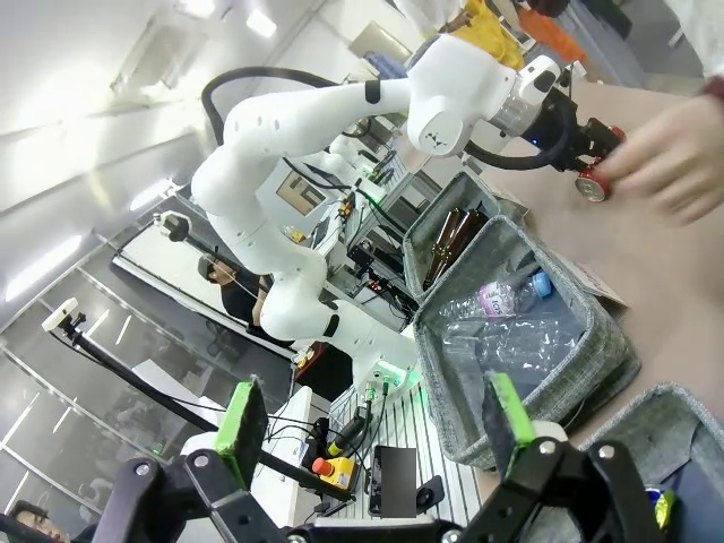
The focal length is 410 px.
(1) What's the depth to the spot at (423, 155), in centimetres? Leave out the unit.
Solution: 215.4
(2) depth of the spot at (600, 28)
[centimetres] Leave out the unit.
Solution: 205.5
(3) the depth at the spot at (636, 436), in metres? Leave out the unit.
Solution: 0.270
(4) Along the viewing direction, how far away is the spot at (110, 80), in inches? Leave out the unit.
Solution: 79.2
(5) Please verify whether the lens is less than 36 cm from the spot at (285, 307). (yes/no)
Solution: No.
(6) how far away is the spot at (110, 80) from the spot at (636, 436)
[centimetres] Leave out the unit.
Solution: 285.6
